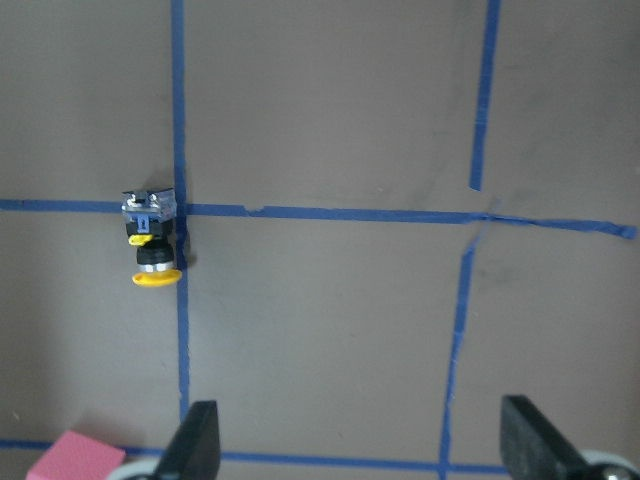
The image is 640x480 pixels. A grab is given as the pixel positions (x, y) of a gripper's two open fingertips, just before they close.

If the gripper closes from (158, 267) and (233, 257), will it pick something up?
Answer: No

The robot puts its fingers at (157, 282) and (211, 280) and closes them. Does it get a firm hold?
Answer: No

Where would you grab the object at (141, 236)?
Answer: [[120, 235], [196, 229]]

